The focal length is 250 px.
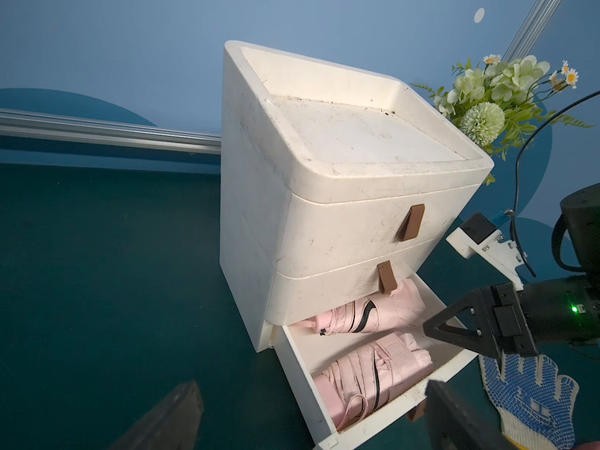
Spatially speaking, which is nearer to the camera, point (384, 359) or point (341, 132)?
point (341, 132)

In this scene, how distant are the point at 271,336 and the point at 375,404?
0.446 feet

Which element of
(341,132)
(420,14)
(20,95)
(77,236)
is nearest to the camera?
(341,132)

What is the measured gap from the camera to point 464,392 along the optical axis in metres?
0.320

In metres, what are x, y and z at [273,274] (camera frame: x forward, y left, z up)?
(0.225, 0.022, -0.042)

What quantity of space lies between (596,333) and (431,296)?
0.586 feet

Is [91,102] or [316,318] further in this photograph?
[91,102]

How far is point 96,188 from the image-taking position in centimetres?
46.5

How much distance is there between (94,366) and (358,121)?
381 mm

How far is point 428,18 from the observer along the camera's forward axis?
1.710 ft

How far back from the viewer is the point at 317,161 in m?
0.167

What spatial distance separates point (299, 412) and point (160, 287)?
236 millimetres

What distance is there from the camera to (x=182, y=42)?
45.6cm

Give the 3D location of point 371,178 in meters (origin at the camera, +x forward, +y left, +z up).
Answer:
(0.178, -0.051, 0.030)

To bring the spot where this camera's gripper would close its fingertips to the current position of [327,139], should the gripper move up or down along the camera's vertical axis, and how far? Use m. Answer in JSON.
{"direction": "up", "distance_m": 0.127}

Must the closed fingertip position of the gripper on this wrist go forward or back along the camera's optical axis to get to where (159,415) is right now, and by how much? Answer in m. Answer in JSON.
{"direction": "back", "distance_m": 0.019}

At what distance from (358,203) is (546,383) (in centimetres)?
44.8

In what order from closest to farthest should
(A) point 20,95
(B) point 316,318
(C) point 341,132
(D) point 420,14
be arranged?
(C) point 341,132, (B) point 316,318, (A) point 20,95, (D) point 420,14

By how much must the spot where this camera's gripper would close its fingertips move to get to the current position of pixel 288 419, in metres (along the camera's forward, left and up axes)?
(0.172, 0.017, -0.143)

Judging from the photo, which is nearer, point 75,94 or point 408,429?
point 408,429

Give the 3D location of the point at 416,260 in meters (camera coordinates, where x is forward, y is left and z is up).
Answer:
(0.331, -0.158, -0.045)

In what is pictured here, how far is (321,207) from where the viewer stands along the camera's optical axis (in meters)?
0.176

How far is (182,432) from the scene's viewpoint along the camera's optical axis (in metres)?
0.077

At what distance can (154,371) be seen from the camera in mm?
275

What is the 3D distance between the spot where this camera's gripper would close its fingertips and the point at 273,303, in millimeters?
156

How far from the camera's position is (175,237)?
16.50 inches

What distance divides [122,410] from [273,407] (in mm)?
149
